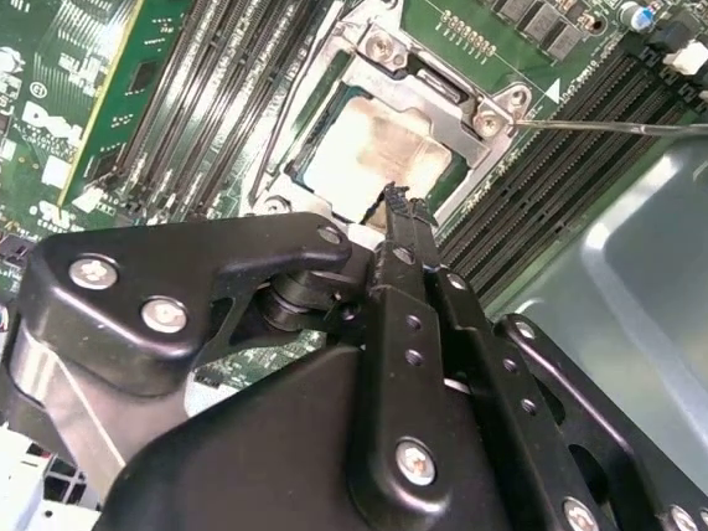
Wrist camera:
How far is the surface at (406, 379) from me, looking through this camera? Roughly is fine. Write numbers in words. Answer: eight centimetres
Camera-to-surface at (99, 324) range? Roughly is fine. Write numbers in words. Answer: six centimetres
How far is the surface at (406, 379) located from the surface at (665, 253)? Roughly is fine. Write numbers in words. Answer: fourteen centimetres
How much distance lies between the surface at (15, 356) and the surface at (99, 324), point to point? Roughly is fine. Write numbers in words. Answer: two centimetres
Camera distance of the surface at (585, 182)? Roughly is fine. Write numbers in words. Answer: nineteen centimetres
